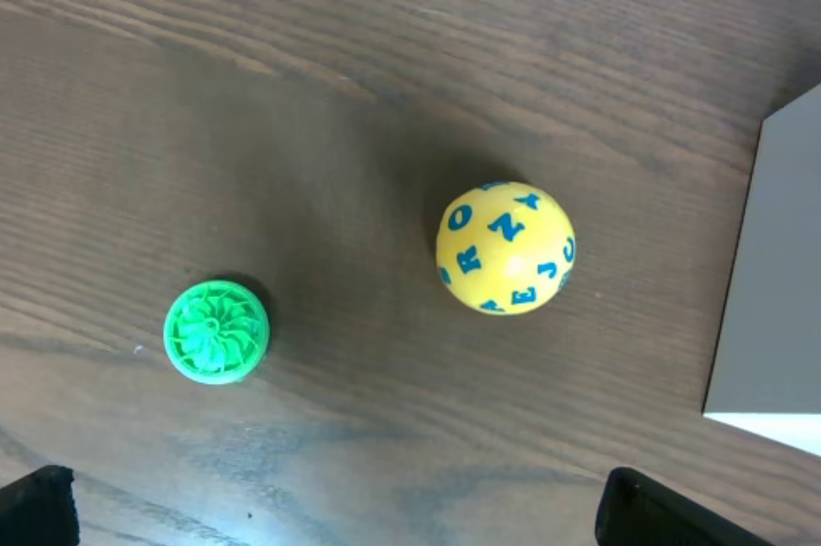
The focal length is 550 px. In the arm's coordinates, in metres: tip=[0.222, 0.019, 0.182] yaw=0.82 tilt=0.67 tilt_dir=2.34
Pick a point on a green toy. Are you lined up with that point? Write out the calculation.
Green toy: pixel (218, 321)
Spot straight below the gripper: (311, 449)
Gap right in the picture ≈ -0.047 m
Gap up in the picture ≈ 0.062 m
Picture right, in the arm's axes = (cos(yaw), sin(yaw)) = (cos(0.82), sin(0.82)) = (0.682, 0.731)
Picture up, in the arm's axes = (-sin(yaw), cos(yaw)) = (-0.731, 0.682)
Move = gap right × picture right + gap up × picture up = -0.047 × (0.682, 0.731) + 0.062 × (-0.731, 0.682) = (-0.077, 0.008) m
Target = tip + move = (0.222, 0.019) + (-0.077, 0.008) = (0.145, 0.027) m
Distance to move = √((-0.077)² + 0.008²) = 0.077 m
Lined up (within 0.02 m)? 0.077 ≥ 0.02, so no
